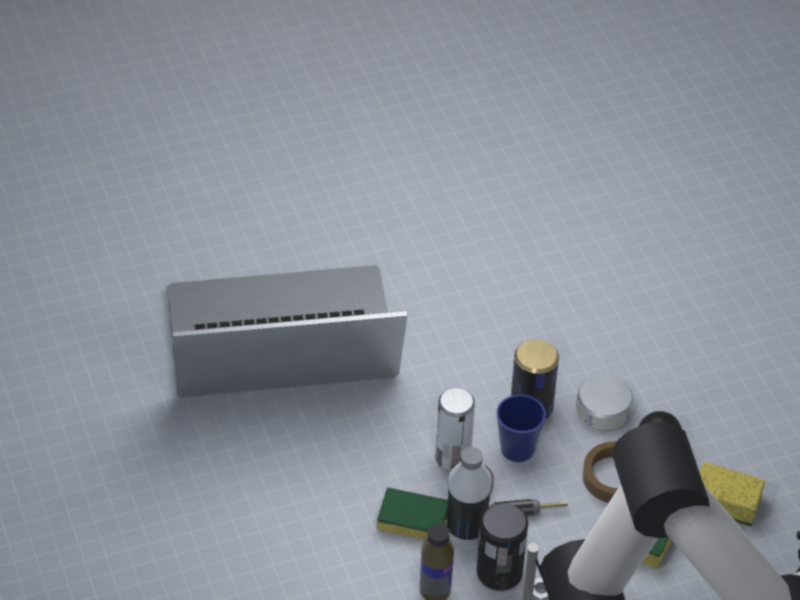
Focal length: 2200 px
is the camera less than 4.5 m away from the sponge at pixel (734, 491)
yep
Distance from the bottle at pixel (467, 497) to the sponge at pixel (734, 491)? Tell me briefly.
About 0.40 m, straight-line.
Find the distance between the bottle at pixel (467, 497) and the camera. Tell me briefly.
The camera is 3.05 m from the bottle at pixel (467, 497).
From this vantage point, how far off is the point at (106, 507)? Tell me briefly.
It's roughly 3.17 m from the lens.
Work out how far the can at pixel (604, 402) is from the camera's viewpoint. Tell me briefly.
The depth is 3.28 m.
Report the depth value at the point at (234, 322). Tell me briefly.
3.40 m from the camera.
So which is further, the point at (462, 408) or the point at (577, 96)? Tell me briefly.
The point at (577, 96) is farther.
